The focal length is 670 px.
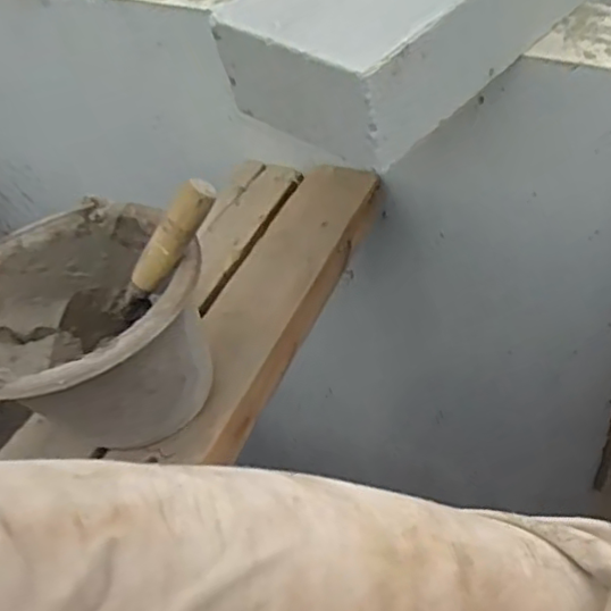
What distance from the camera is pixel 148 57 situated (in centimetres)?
104.7

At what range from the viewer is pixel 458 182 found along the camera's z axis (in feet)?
3.057

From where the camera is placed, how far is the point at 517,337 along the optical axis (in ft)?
3.472

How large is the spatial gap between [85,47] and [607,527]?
1036mm

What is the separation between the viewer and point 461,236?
992 millimetres

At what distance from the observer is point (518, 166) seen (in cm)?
85.1

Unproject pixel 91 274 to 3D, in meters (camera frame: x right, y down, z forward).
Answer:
(-0.214, -0.022, 0.803)

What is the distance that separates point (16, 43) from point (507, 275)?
2.588 feet

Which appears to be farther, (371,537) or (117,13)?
(117,13)

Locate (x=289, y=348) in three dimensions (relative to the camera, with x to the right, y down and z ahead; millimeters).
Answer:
(-12, 57, 842)

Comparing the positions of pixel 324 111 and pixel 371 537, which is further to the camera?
pixel 324 111

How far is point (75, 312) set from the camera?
731mm

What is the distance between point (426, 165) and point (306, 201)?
0.170m

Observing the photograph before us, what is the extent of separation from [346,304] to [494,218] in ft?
0.996

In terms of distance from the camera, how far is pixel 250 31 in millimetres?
686

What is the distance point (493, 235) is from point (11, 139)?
0.874 metres

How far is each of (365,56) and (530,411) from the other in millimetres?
678

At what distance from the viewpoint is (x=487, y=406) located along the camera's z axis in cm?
112.0

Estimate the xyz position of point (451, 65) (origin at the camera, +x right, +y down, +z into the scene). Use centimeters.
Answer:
(14.5, -22.0, 67.7)

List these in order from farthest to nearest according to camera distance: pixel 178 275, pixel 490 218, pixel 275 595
pixel 490 218
pixel 178 275
pixel 275 595

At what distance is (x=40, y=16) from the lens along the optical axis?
3.622ft

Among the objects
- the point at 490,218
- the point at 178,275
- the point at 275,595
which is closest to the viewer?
the point at 275,595

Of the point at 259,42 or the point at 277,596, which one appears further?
the point at 259,42
